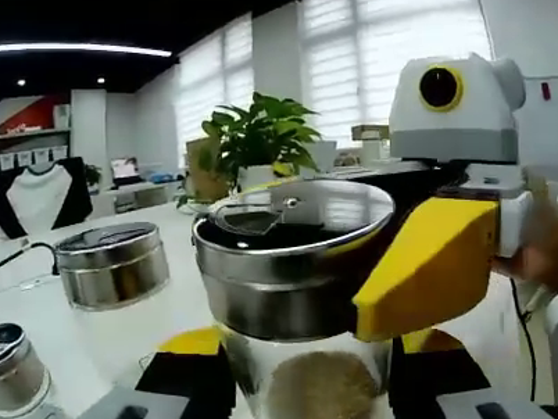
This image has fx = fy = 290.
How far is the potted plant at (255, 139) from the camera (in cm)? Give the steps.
True size: about 33.0 cm
Edges: (200, 156), (305, 124)
Size in the image = sqrt((305 - 200)^2 + (156 - 124)^2) = 110 px
Distance from the camera = focal length * true size / size in the image = 290 * 33.0 / 110 = 87.0 cm
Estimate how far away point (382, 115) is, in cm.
231.7
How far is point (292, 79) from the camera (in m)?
2.705
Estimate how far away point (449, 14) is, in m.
1.822
